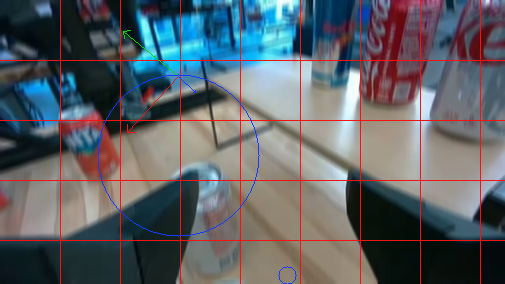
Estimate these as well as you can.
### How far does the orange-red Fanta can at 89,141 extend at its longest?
About 132 mm, I think.

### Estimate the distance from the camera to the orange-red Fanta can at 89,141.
I'd say 425 mm.

